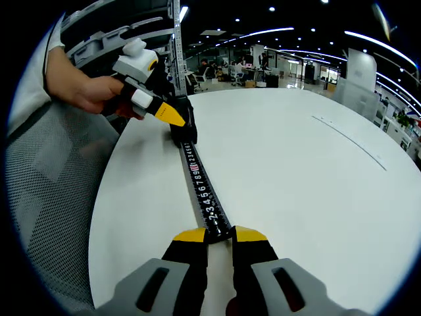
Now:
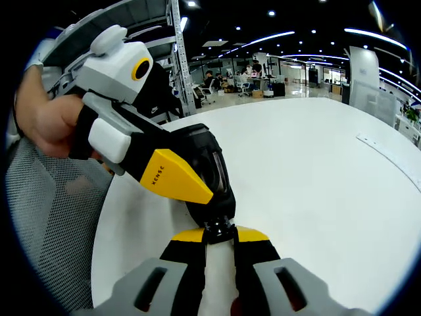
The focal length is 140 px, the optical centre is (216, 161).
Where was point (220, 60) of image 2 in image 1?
[217, 48]
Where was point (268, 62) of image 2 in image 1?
[265, 54]
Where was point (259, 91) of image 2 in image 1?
[252, 81]
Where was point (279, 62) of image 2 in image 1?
[277, 55]
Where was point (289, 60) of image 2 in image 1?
[287, 54]
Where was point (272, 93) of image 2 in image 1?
[264, 84]
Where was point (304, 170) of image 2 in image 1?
[249, 127]
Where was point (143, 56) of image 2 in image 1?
[154, 59]
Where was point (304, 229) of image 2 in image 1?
[237, 152]
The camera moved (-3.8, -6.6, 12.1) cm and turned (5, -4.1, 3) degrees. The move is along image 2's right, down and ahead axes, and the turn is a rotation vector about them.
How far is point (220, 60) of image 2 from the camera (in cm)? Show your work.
Match in image 1: (217, 48)
Lens distortion: too large to triangulate
Depth by eye ≈ 473.5 cm
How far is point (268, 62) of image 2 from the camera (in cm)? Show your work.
Match in image 1: (265, 54)
Lens distortion: too large to triangulate
Depth by eye ≈ 434.9 cm
